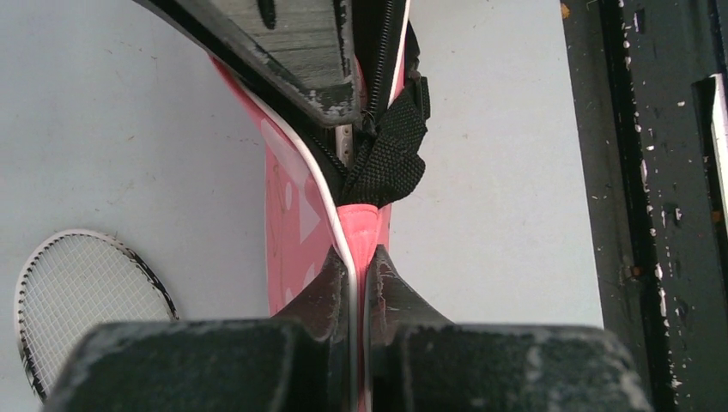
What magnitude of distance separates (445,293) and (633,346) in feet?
0.486

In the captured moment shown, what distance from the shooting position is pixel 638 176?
0.285m

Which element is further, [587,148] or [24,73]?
[24,73]

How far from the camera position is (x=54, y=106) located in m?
0.421

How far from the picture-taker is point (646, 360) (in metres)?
0.283

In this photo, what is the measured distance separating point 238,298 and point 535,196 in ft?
0.942

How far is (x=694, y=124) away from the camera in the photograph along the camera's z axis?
0.274 metres

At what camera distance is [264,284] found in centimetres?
35.3

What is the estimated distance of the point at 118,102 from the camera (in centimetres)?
40.0

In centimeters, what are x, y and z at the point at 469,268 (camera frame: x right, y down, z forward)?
(8.7, 5.1, 31.1)

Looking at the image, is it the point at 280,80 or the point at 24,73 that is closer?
the point at 280,80

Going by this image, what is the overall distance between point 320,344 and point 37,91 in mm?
560

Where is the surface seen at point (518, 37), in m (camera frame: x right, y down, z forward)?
(0.128, -0.143, 0.308)

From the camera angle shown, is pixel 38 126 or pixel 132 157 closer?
pixel 132 157

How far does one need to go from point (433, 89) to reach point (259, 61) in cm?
24.3

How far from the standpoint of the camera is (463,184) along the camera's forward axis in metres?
0.314

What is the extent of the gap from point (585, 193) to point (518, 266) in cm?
7.8

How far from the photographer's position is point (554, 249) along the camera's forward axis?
0.297 meters

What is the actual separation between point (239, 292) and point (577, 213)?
0.310 m

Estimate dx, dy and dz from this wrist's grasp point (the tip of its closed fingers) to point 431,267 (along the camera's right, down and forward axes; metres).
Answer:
(0.058, 0.034, 0.169)

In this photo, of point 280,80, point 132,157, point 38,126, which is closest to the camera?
point 280,80

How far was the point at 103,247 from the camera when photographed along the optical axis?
39.5 centimetres

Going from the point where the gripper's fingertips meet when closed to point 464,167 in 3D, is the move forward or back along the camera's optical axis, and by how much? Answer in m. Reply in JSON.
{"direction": "forward", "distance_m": 0.165}

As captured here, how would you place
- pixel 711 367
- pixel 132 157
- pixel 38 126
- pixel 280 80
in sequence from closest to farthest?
pixel 280 80 < pixel 711 367 < pixel 132 157 < pixel 38 126

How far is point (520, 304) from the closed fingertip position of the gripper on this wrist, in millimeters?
209

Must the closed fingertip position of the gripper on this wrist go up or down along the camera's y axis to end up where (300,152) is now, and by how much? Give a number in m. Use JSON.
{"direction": "up", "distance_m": 0.036}

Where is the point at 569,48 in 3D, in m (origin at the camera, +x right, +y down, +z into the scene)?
(0.170, -0.132, 0.304)
